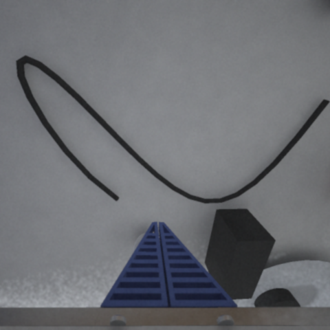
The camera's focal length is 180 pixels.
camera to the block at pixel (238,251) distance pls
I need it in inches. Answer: 7.8
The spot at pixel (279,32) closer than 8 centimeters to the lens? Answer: No.
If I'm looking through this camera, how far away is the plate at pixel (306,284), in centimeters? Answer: 32.6
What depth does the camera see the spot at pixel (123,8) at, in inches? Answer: 5.6
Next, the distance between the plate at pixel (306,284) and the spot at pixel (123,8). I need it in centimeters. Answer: 44.6
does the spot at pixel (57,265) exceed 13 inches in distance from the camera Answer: No.
